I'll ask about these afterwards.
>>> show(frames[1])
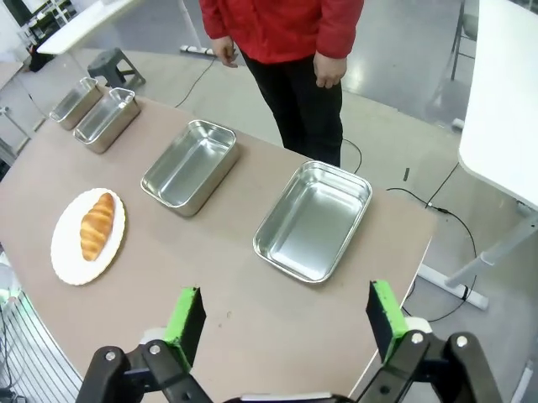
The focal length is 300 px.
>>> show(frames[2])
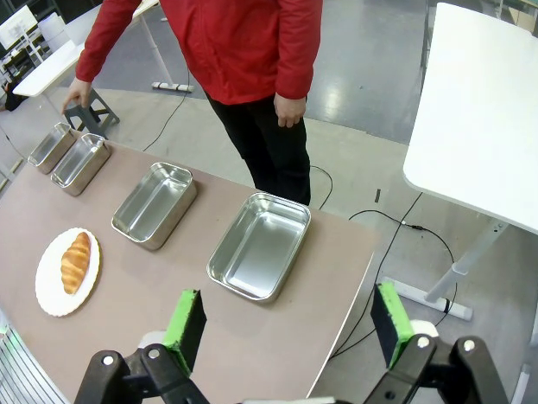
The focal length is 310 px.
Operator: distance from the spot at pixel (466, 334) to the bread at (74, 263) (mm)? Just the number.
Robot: 1486
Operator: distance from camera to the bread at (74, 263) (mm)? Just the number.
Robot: 581
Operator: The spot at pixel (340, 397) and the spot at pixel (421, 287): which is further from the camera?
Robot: spot at pixel (421, 287)
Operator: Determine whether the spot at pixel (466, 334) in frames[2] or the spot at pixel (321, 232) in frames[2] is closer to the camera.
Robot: spot at pixel (321, 232) in frames[2]
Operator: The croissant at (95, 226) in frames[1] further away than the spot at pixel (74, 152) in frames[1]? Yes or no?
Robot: no
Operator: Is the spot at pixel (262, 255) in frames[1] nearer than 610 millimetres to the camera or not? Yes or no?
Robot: yes
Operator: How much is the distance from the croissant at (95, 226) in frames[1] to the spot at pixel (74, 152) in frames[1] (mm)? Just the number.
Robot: 343
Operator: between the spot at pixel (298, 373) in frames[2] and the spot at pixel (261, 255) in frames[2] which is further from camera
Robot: spot at pixel (261, 255) in frames[2]
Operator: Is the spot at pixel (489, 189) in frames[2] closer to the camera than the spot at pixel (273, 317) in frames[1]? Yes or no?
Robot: no
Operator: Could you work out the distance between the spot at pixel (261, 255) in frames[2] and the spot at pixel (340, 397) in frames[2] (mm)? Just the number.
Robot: 949
